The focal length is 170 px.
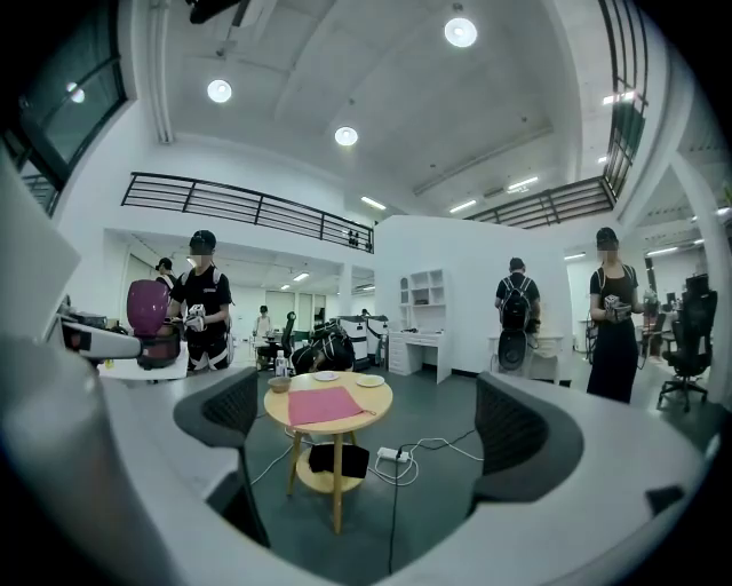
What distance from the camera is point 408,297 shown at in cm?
338.4

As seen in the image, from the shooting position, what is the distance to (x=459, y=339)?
265.7 cm

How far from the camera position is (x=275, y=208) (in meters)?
3.369

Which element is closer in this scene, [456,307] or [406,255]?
[456,307]

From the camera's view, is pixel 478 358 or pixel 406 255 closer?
pixel 478 358

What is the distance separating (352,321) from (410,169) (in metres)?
4.808

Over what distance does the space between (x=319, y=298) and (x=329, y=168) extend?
14.708 ft

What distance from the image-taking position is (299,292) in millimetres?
6314

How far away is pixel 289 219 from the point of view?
356.4 centimetres

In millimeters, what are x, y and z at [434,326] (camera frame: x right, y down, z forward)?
(1278, 692, 2970)

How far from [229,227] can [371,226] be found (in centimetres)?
392.6

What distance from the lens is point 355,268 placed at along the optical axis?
4.389 m

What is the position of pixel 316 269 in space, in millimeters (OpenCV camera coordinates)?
(-1281, -519, 4511)

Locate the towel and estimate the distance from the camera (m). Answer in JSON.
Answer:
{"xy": [323, 406], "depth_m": 0.602}

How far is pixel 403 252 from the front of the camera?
12.174ft

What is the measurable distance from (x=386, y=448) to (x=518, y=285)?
2.089m

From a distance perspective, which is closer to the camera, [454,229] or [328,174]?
[454,229]

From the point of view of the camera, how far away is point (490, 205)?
15.868 feet
